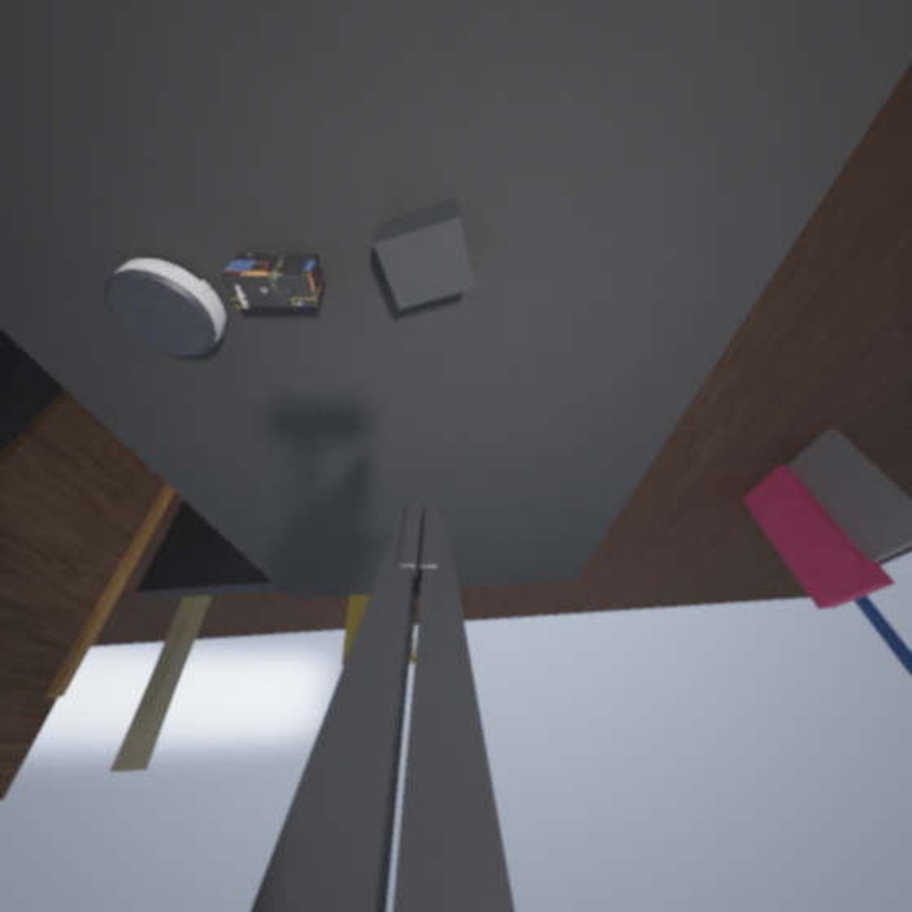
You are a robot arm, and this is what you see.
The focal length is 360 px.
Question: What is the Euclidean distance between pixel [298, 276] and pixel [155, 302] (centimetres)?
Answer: 13.6 centimeters

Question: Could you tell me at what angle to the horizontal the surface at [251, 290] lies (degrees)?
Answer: 0°

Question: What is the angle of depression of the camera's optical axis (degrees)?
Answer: 40°

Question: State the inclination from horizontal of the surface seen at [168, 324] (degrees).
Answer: 0°

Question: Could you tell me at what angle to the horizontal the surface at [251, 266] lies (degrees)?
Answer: 90°

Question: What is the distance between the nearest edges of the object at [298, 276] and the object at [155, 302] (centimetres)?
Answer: 3.6 centimeters

